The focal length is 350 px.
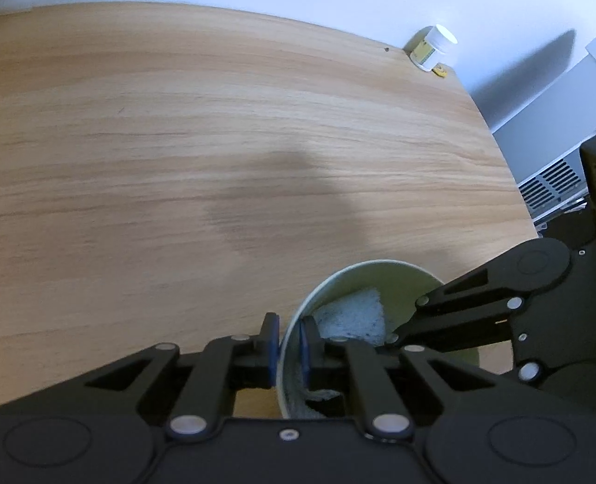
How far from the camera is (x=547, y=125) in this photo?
1.550 feet

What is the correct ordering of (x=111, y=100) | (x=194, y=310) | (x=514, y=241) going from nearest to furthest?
(x=194, y=310)
(x=111, y=100)
(x=514, y=241)

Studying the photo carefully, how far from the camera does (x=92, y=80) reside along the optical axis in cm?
21.7

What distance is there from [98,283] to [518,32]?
662 mm

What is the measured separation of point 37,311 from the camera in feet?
0.498

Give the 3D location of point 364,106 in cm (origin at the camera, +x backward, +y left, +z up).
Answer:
(-34.0, -7.0, 14.1)

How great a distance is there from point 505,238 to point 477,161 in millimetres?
109

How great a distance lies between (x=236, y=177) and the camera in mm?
242

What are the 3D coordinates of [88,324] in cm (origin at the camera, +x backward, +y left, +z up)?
(-16.4, 11.5, -4.6)

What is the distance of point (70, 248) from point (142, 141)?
0.091m

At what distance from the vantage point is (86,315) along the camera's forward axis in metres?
0.165

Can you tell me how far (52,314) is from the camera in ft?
0.511

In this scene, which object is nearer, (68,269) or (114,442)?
(114,442)

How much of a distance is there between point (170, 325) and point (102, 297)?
0.043 metres

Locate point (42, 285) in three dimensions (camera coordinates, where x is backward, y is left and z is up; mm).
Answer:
(-158, 145, -26)

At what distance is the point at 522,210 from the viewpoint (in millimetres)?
419

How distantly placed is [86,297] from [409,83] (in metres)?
0.432

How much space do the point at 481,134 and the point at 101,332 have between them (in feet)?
1.691

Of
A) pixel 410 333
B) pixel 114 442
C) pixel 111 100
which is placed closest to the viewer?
pixel 114 442

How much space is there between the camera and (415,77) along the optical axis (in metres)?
0.422

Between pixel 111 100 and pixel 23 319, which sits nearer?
pixel 23 319

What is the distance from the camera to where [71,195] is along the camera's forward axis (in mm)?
184

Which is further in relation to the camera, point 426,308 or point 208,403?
point 426,308
